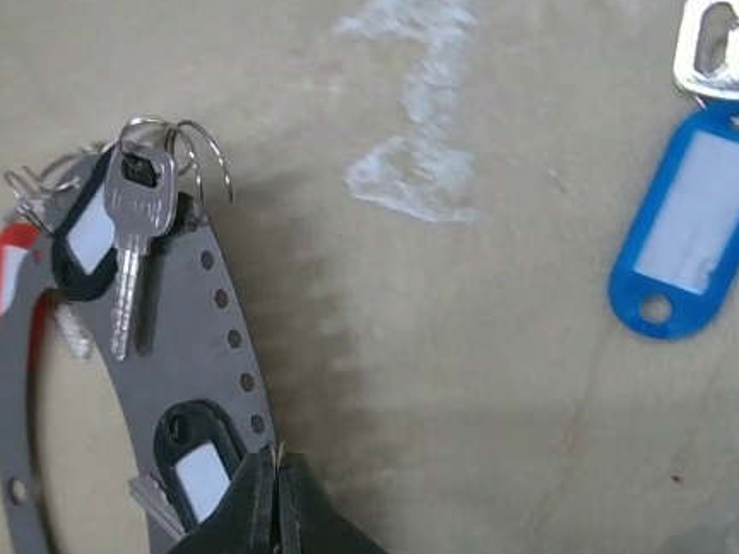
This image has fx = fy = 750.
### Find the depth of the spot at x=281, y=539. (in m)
0.101 m.

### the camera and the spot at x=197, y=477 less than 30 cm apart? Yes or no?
Yes

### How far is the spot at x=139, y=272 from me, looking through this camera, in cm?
Looks like 17.4 cm.

